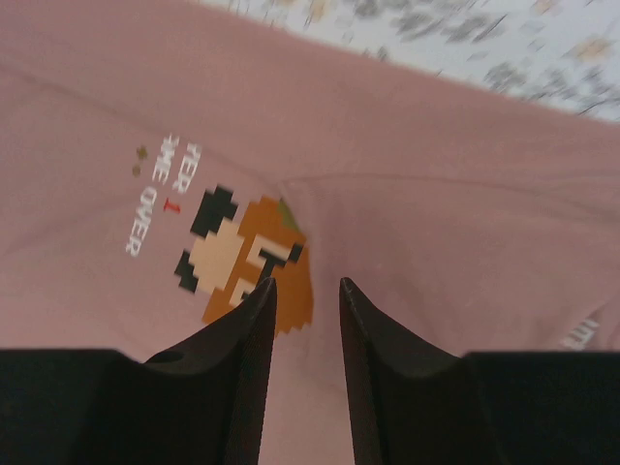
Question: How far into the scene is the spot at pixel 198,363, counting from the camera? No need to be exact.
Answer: About 7 cm.

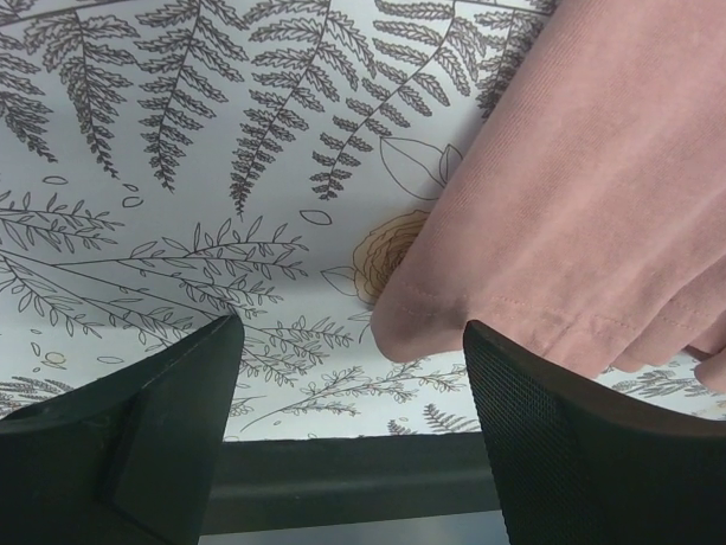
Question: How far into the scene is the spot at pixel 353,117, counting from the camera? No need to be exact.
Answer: About 11 cm.

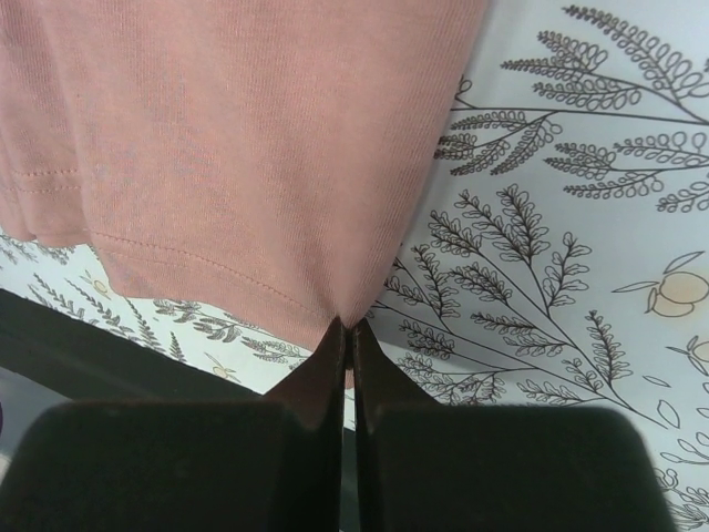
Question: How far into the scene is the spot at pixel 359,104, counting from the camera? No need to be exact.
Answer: About 10 cm.

